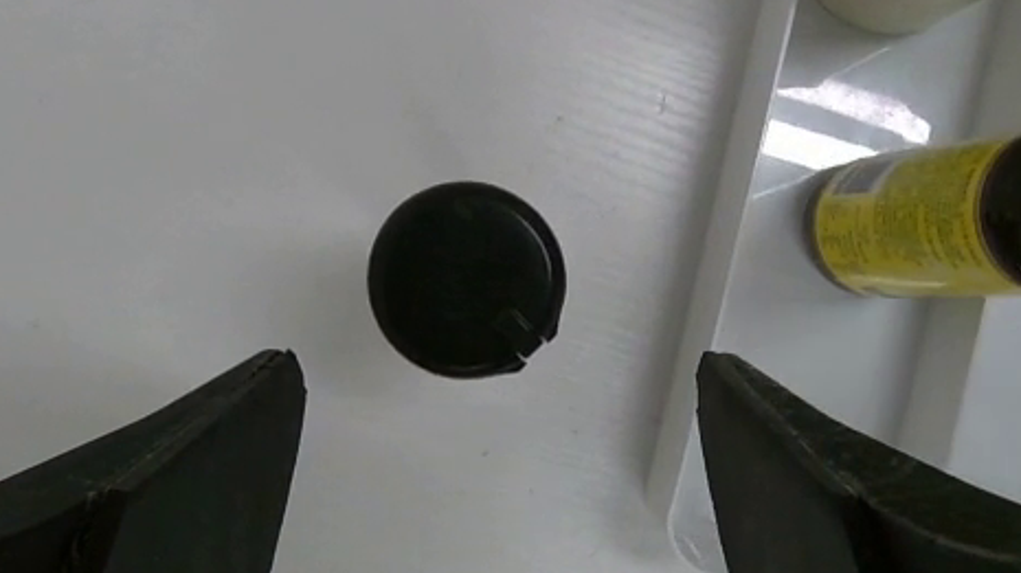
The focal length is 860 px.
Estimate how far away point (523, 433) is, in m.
0.280
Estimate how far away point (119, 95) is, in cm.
27.3
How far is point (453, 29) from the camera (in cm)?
27.7
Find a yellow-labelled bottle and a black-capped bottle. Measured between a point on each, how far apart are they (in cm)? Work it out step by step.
Yellow-labelled bottle: at (921, 220), depth ≈ 20.6 cm
Black-capped bottle: at (466, 279), depth ≈ 17.5 cm
Difference in the image plane ≈ 10.8 cm
Depth difference = 20.6 − 17.5 = 3.1 cm
Straight-line distance = √(difference in the image plane² + depth difference²) = √(10.8² + 3.1²) = 11.2 cm
